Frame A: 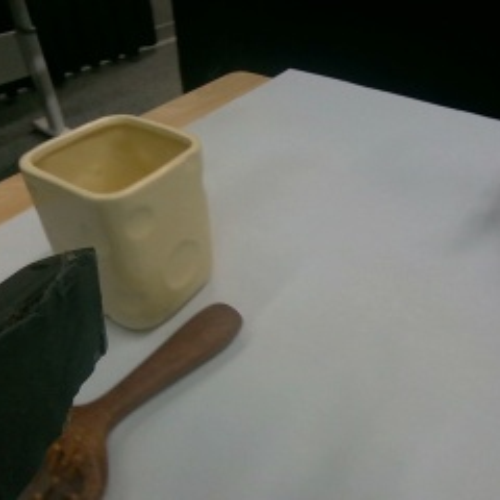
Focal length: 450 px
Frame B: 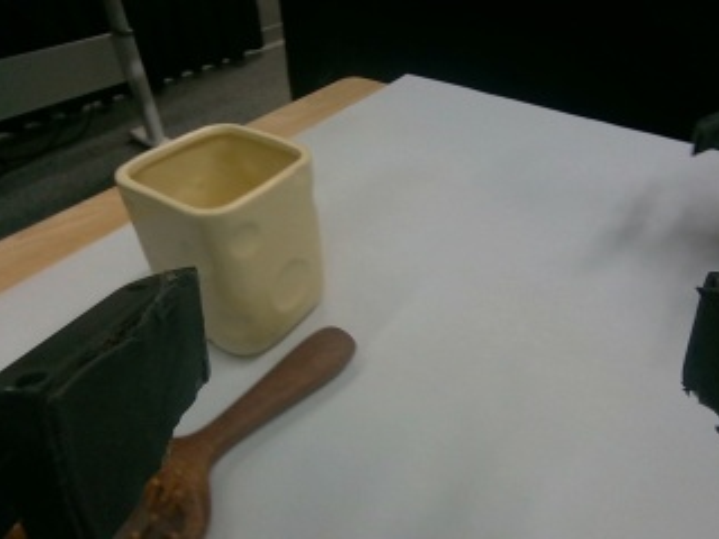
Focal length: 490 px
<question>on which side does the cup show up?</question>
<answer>left</answer>
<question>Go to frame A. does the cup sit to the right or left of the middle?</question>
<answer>left</answer>
